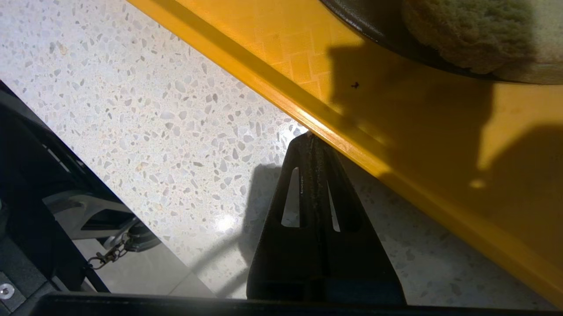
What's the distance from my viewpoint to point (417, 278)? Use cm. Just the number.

13.2

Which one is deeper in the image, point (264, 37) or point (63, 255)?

point (63, 255)

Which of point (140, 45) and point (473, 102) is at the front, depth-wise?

point (473, 102)

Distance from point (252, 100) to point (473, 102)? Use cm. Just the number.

9.5

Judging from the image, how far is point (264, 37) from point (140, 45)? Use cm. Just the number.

6.6

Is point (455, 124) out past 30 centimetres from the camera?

no

